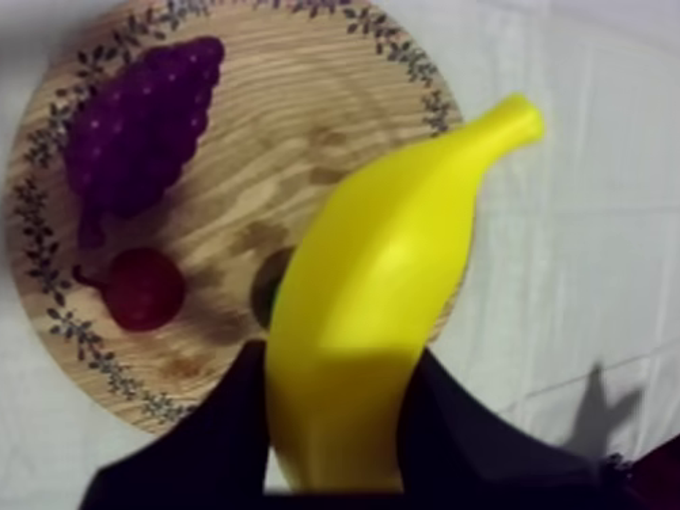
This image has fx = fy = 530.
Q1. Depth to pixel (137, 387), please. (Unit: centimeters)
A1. 32.3 centimeters or so.

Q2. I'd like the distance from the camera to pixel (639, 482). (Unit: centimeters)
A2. 58.4 centimeters from the camera.

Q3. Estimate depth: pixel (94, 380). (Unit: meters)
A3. It's about 0.310 meters away.

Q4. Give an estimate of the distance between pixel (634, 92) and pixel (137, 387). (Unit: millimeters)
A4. That's roughly 518 millimeters.

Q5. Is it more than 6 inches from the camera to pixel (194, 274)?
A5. Yes

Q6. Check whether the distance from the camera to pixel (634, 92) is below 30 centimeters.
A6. No

